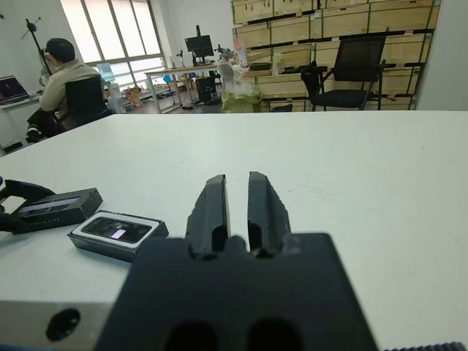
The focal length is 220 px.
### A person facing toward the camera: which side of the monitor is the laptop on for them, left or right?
right

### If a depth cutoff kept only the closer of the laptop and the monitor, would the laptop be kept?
yes

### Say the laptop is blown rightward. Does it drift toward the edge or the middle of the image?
the middle

